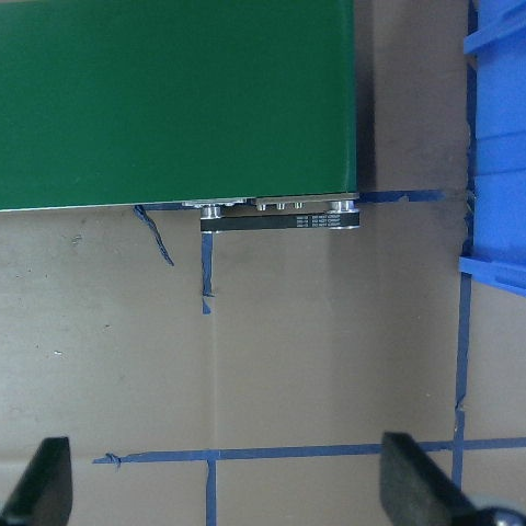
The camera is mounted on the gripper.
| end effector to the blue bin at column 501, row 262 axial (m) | 0.244 |
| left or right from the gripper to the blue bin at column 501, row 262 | right |
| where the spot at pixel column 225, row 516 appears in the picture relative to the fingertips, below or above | below |
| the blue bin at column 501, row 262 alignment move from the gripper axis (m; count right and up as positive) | [0.237, 0.036] |
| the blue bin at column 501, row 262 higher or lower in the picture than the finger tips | higher |
